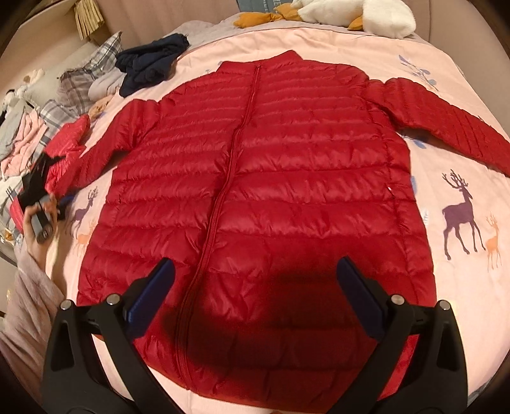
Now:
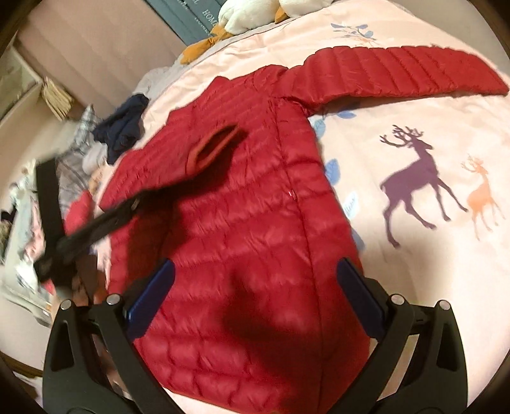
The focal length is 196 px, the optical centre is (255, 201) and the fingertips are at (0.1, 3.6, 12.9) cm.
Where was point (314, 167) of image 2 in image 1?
[408, 177]
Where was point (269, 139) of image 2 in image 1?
[375, 136]
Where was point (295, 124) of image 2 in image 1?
[392, 134]
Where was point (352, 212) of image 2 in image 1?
[425, 223]
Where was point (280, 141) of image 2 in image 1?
[384, 142]
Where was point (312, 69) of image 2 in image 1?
[401, 93]
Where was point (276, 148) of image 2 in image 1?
[383, 147]
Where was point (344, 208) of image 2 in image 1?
[422, 218]
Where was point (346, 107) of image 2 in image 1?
[419, 138]
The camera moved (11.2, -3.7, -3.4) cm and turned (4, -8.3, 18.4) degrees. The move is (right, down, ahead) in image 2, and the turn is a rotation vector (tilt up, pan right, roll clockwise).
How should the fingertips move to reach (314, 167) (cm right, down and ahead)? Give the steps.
Match in image 1: (408, 177)
Lens distortion: too large to triangulate
Depth by eye ≈ 17.2 cm
Right of the camera ≈ 5.4 cm
Down from the camera ≈ -3.1 cm
From the fingertips = (right, down, depth) - fingertips = (5.4, -3.1, 17.2) - (0.1, 3.6, 12.9) = (5.3, -6.7, 4.3) cm
Would the fingertips close on that exact spot? no
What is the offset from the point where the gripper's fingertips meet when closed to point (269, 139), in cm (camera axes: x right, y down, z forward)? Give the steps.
Match in image 1: (375, 136)
Lens distortion: too large to triangulate
Depth by eye ≈ 20.3 cm
Right of the camera ≈ 1.5 cm
Down from the camera ≈ -6.6 cm
From the fingertips = (right, down, depth) - fingertips = (1.5, -6.6, 20.3) - (0.1, 3.6, 12.9) = (1.4, -10.2, 7.4) cm
Would the fingertips close on that exact spot? no
